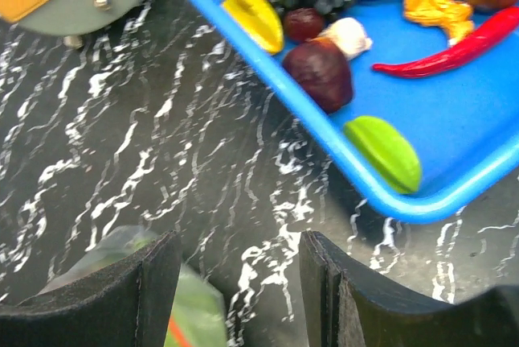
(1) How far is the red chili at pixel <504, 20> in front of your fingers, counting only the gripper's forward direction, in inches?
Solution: approx. 11 inches
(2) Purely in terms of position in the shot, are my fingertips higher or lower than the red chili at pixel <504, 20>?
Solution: lower
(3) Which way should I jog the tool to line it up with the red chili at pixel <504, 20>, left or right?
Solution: right
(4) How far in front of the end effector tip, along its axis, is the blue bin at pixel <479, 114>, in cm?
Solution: approx. 22 centimetres
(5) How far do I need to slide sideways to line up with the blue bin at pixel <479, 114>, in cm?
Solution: right 25 centimetres
